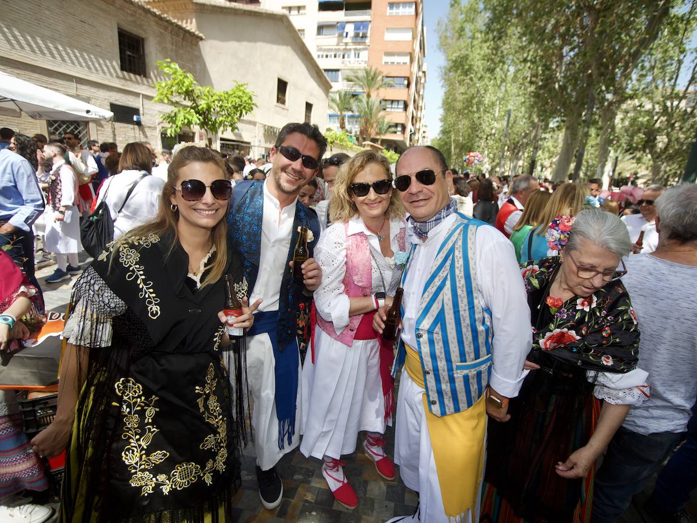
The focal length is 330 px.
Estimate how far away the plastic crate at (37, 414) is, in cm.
196.4
